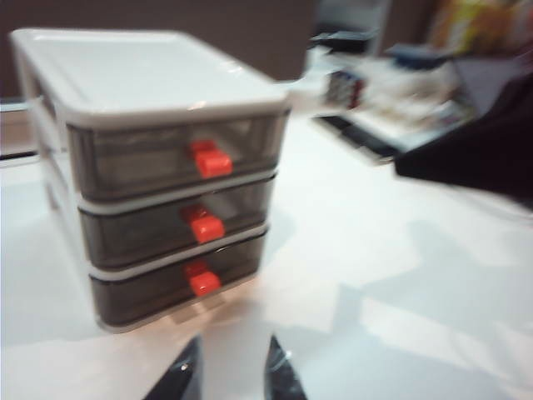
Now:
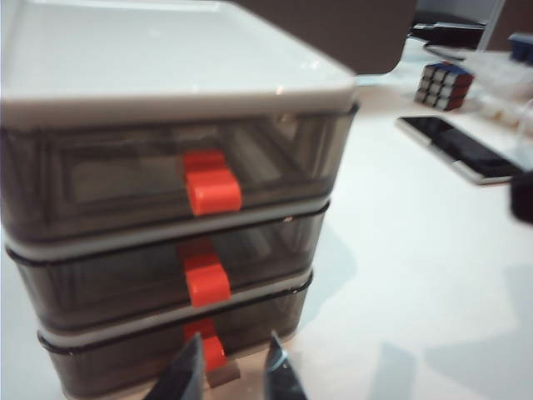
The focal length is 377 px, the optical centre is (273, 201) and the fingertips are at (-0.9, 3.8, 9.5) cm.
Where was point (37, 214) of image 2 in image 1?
[101, 183]
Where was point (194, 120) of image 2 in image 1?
[197, 122]
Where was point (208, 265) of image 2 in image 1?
[207, 216]
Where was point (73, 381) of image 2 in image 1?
[111, 310]
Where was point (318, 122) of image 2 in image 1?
[265, 121]
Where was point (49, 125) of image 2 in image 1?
[117, 127]
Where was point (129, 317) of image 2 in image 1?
[154, 257]
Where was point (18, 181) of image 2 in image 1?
[94, 162]
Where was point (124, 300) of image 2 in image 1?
[150, 244]
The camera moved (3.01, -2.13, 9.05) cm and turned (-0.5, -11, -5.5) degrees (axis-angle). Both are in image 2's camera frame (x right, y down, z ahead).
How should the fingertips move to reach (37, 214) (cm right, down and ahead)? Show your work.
Match in image 1: (101, 183)
Lens distortion: small
Without the rotation = (101, 183) rotated by (0.5, 11, 5.5) degrees = (185, 169)
Shift in x = 185 - 37 = 148 px
Pixels from centre = 185 - 273 = -88 px
Depth = (focal length * move right - pixels from centre * move ahead) / shift = (377 * 3.01 - (-88) * 9.05) / 148 = (1134.77 - (-796.4)) / 148 = 1931.17 / 148 = 13.0 cm
Right of the camera = (x - centre x) * depth / focal length = (37 - 273) * 13.0 / 377 = -8.1 cm
Down from the camera = (y - centre y) * depth / focal length = (214 - 201) * 13.0 / 377 = 0.4 cm
From the fingertips = (right, down, depth) - fingertips = (-8.1, 0.4, 13.0) - (-0.9, 3.8, 9.5) = (-7.2, -3.4, 3.5) cm
Between the fingers? no
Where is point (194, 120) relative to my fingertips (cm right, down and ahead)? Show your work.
Match in image 1: (197, 122)
Lens distortion: small
Without the rotation = (197, 122) rotated by (0.5, 11, 5.5) degrees = (278, 117)
Shift in x = 278 - 194 = 84 px
Pixels from centre = 278 - 273 = 5 px
Depth = (focal length * move right - pixels from centre * move ahead) / shift = (377 * 3.01 - 5 * 9.05) / 84 = (1134.77 - 45.25) / 84 = 1089.52 / 84 = 13.0 cm
Right of the camera = (x - centre x) * depth / focal length = (194 - 273) * 13.0 / 377 = -2.7 cm
Down from the camera = (y - centre y) * depth / focal length = (120 - 201) * 13.0 / 377 = -2.8 cm
From the fingertips = (right, down, depth) - fingertips = (-2.7, -2.8, 13.0) - (-0.9, 3.8, 9.5) = (-1.8, -6.6, 3.5) cm
Between the fingers? no
